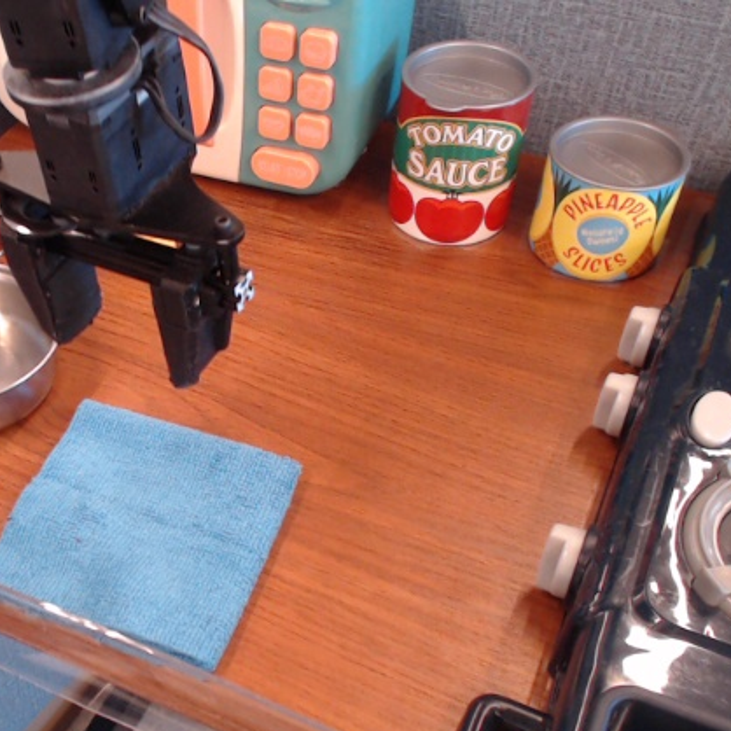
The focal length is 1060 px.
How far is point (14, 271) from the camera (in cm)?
36.8
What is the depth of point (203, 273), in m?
0.327
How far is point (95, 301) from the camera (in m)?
0.397
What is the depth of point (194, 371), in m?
0.352
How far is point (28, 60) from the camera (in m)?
0.294
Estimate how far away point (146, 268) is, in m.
0.341
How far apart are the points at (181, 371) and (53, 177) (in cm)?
7.6
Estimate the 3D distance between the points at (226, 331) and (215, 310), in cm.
2.4
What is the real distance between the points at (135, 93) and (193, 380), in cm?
9.5
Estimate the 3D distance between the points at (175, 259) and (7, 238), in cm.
6.1
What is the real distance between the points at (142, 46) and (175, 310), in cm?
7.8
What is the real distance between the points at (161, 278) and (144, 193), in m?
0.027
